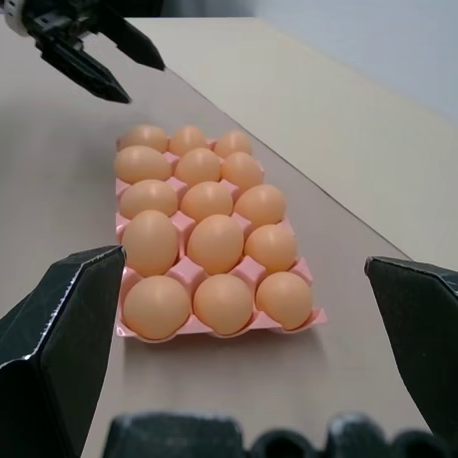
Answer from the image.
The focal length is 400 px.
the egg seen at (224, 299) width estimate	3.7 cm
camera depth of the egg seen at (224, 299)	23.8 cm
